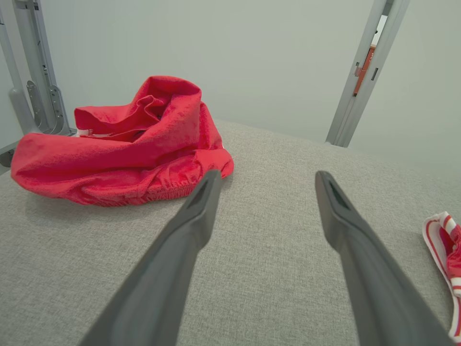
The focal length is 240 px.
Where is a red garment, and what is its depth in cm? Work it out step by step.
Location: (146, 149)
Opposite edges: (35, 192), (210, 118)
Apparent span = sqrt((210 - 35)^2 + (192 - 118)^2) = 190 px
Physical span ≈ 19.5 cm
Distance = focal length * physical span / apparent span = 240 * 19.5 / 190 = 24.6 cm
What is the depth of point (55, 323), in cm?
16.1
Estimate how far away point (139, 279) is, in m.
0.059
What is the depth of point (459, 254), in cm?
22.9
